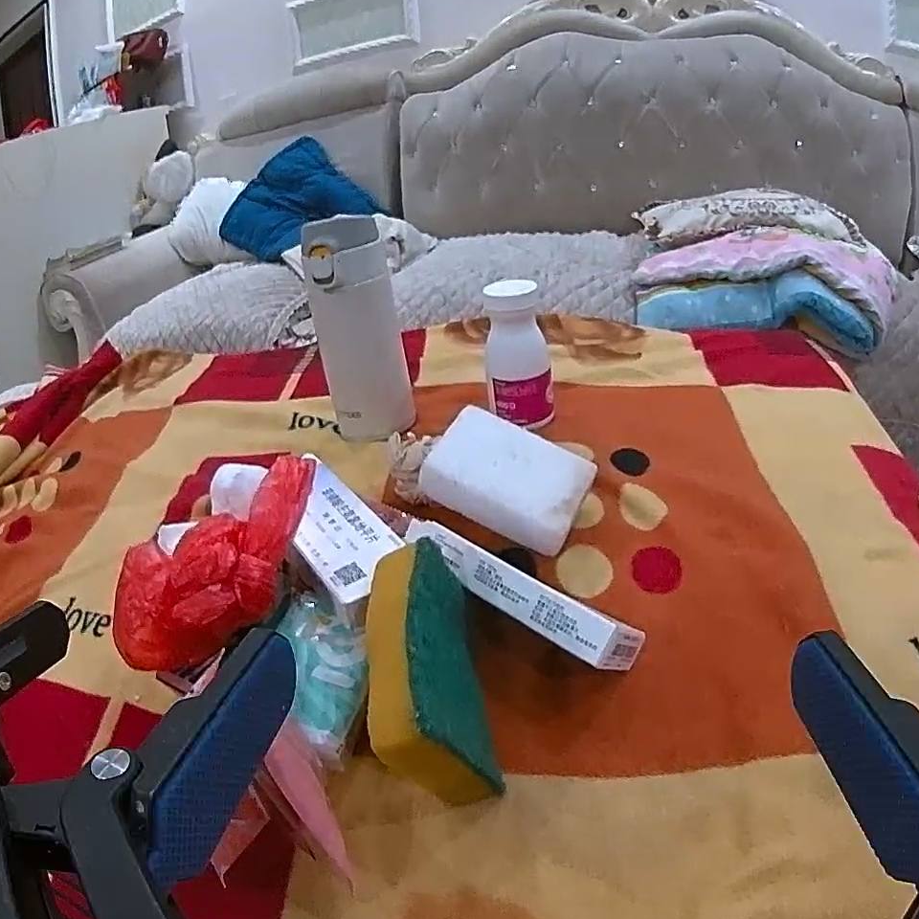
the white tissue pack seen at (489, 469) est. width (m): 0.06
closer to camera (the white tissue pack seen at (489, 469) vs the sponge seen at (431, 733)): sponge
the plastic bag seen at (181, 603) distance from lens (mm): 212
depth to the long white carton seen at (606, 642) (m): 0.23
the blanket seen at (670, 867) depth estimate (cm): 18
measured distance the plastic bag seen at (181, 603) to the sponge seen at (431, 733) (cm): 12
